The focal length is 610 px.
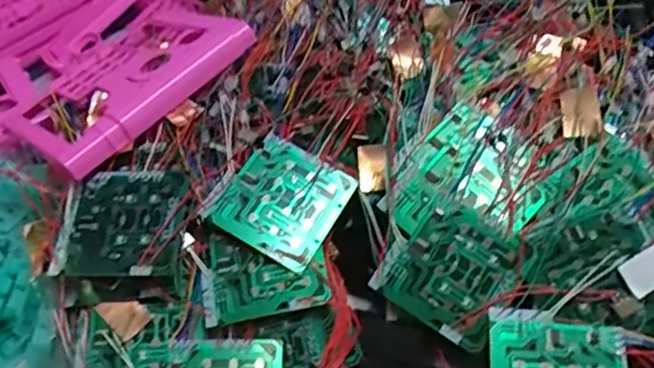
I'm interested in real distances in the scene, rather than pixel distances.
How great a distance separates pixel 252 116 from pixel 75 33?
31.6 cm

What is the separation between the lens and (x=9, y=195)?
399 millimetres

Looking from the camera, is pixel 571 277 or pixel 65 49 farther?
pixel 65 49

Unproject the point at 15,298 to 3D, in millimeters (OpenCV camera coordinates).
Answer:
(-189, 70, 374)

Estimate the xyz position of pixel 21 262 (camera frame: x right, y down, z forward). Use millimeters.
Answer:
(-192, 50, 385)

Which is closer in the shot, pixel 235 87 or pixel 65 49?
pixel 235 87

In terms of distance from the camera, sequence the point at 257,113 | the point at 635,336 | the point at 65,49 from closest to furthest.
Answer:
the point at 635,336 < the point at 257,113 < the point at 65,49

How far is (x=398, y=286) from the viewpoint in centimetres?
36.2

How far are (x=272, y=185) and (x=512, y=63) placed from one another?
7.07 inches

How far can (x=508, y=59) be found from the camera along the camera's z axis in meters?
0.41

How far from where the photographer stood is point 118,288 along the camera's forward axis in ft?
1.21

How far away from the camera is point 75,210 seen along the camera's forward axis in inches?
14.96

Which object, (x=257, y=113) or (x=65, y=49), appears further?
(x=65, y=49)

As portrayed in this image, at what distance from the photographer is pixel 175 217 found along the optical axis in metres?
0.37

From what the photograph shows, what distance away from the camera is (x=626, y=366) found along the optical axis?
33.1cm

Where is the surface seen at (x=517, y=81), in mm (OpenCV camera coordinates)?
(123, -66, 398)

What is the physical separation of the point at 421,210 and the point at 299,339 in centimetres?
10.6

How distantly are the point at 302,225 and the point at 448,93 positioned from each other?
0.13 metres

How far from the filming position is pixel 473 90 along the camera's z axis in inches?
16.16

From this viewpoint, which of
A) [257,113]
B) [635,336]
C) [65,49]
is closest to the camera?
[635,336]

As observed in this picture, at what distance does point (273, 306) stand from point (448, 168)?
0.14 meters

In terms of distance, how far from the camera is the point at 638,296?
0.34 meters

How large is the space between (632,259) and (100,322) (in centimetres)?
31.2
